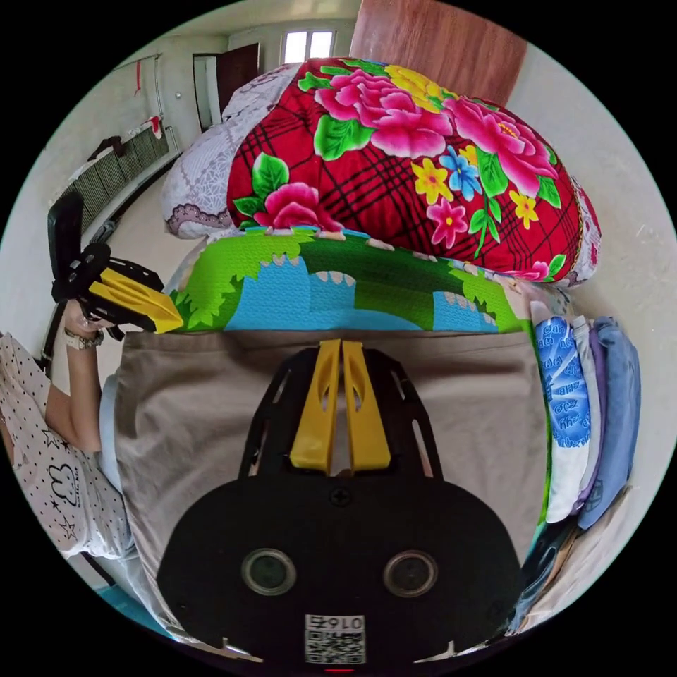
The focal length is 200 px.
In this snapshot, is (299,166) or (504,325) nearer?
(299,166)

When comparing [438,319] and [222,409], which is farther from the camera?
[438,319]

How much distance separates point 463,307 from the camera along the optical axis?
0.291m

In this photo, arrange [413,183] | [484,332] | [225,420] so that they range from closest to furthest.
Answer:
[225,420] < [413,183] < [484,332]

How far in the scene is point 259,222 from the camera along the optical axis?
0.272m

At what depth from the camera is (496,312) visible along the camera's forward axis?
11.90 inches

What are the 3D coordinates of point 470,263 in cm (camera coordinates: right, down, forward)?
(25.7, -15.5, 31.9)

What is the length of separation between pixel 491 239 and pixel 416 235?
15.1 centimetres

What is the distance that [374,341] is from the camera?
0.248m

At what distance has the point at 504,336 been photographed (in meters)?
0.283

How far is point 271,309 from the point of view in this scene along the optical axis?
0.810ft

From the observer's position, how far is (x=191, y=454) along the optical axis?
172 millimetres

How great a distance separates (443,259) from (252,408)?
0.393 m

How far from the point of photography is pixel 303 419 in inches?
2.82

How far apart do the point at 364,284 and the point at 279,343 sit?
0.469 ft

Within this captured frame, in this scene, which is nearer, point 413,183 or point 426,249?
point 413,183

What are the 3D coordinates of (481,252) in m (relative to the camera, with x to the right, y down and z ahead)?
(0.256, -0.162, 0.281)

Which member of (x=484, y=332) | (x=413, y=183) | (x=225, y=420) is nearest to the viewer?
(x=225, y=420)

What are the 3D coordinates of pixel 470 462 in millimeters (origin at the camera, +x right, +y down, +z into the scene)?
(177, 160, 205)

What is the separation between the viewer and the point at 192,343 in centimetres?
22.1

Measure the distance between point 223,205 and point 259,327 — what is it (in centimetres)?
20.8

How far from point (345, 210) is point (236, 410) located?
29.5 cm

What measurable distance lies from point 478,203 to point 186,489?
1.940 feet
